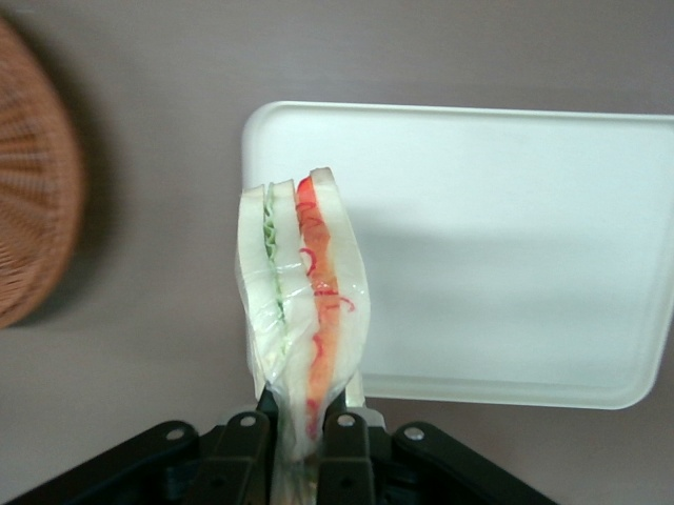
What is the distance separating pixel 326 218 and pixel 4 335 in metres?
0.41

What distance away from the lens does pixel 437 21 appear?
321mm

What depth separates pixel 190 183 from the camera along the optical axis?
14.17 inches

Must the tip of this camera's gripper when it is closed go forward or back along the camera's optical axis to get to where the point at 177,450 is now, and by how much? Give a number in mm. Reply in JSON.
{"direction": "back", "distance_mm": 60}

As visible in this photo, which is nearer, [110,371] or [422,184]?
[422,184]

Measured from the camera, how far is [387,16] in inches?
12.66

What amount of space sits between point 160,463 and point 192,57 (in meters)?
0.33

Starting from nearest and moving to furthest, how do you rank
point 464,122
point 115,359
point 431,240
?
1. point 464,122
2. point 431,240
3. point 115,359

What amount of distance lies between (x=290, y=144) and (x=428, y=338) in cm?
21.6

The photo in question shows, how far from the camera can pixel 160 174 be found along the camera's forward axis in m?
0.36

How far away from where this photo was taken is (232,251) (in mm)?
374

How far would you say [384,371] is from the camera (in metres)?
0.39

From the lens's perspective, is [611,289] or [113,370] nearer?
[611,289]

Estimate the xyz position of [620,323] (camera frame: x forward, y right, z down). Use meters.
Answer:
(0.371, 0.257, 0.060)

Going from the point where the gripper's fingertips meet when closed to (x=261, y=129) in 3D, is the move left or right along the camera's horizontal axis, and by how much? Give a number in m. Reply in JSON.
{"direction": "left", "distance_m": 0.054}

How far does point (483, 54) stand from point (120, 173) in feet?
1.06

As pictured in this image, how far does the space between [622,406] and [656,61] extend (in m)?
0.31

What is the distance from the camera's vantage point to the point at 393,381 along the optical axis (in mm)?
397

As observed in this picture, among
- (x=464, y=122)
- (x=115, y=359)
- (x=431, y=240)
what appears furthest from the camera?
(x=115, y=359)

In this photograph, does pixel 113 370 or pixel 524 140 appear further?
pixel 113 370

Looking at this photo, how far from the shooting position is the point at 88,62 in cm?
33.8

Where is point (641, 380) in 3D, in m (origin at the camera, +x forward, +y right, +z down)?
(0.385, 0.286, 0.116)

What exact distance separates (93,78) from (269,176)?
167 millimetres

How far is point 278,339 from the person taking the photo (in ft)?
0.48

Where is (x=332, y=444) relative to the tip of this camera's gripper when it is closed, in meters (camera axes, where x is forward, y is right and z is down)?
(-0.058, 0.010, -0.004)

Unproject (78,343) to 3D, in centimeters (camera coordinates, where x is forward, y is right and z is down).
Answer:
(40.4, -26.0, 8.5)

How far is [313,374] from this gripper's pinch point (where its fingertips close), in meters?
0.03
